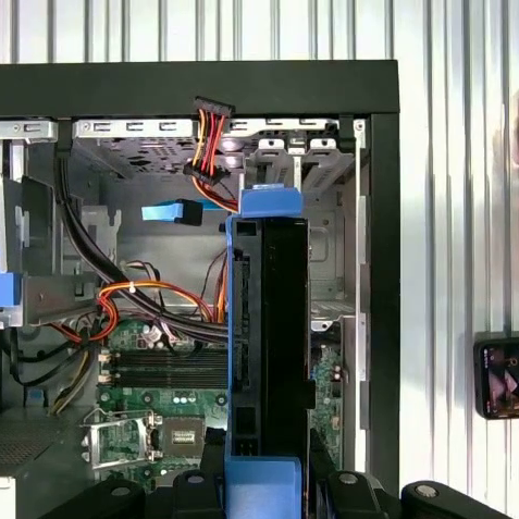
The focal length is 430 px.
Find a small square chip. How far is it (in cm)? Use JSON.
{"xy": [183, 432], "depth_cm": 43.3}
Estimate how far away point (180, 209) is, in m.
0.237
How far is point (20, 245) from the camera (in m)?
0.285
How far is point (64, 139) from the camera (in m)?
0.286
